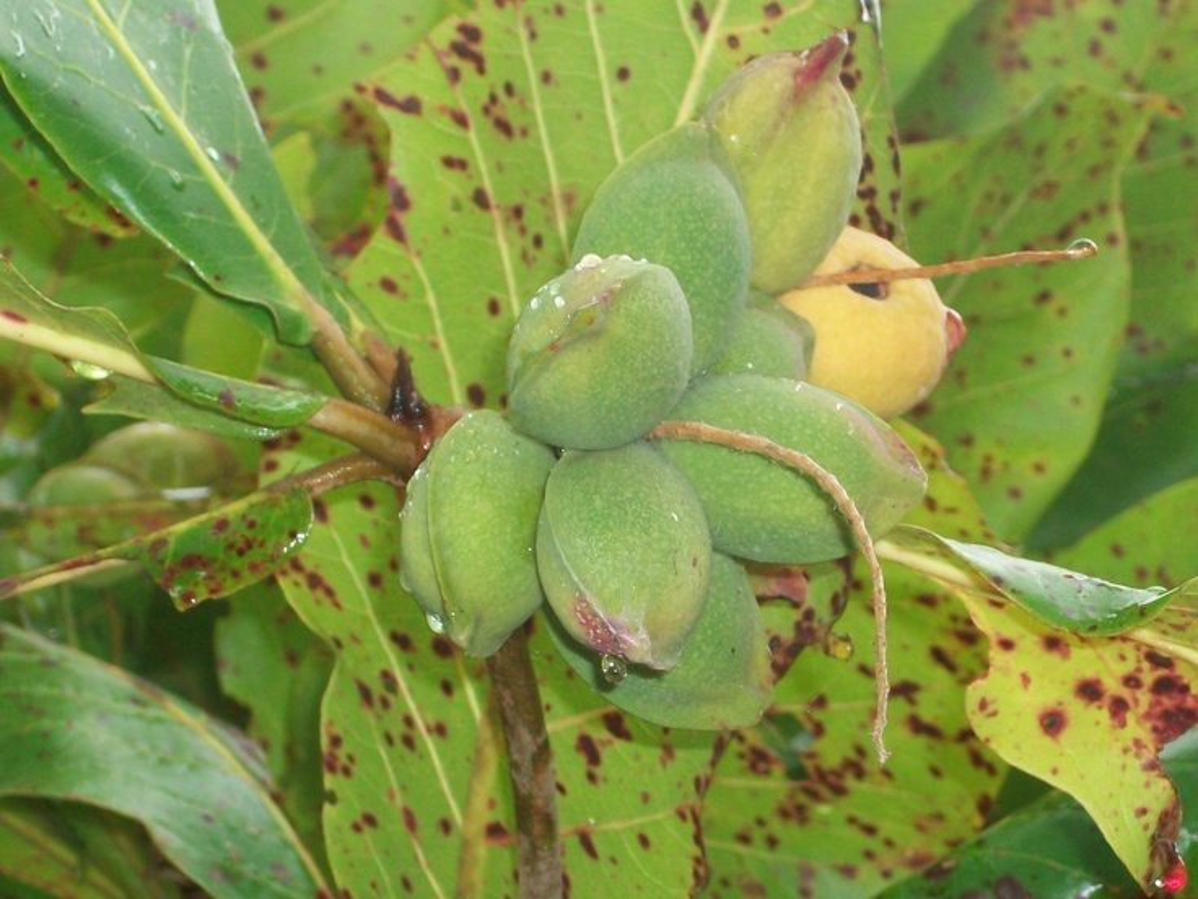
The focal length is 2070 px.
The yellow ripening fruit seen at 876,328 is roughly 4 cm across.
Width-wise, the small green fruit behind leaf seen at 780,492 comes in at 3 cm.
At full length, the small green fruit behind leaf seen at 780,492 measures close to 5 cm.
